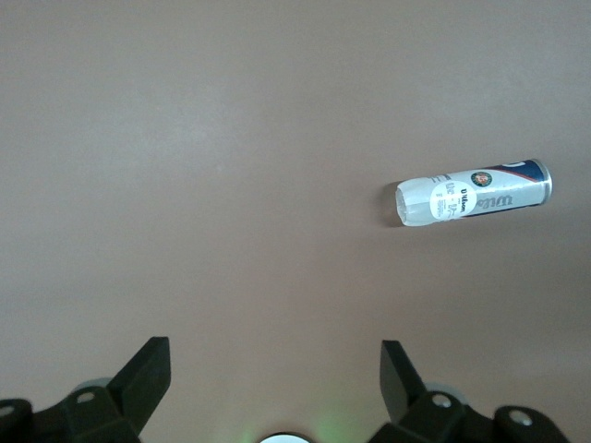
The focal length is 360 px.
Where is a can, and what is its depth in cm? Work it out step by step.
Location: (508, 186)
Edges: (396, 205), (551, 179)
Size in pixels = √((551 − 396)² + (205 − 179)²) = 157 px
Actual size ≈ 22.5 cm
Depth = focal length × actual size ÷ size in pixels = 360 × 22.5 ÷ 157 = 51.6 cm
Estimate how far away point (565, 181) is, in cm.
59.5
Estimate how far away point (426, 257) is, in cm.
62.4
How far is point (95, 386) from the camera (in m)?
0.11
